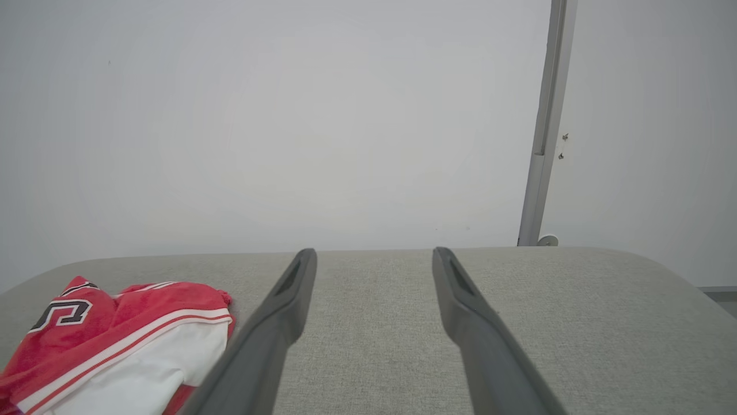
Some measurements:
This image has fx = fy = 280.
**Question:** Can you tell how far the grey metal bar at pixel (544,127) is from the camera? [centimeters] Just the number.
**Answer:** 55.6

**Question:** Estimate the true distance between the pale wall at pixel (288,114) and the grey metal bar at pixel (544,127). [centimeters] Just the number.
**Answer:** 49.7

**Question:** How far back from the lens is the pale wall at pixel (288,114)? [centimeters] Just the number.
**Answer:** 53.2

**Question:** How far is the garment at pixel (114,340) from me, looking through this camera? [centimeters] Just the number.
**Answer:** 23.6

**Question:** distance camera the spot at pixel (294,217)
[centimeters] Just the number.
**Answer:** 61.7

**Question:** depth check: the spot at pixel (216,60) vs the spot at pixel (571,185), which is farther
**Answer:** spot at pixel (571,185)

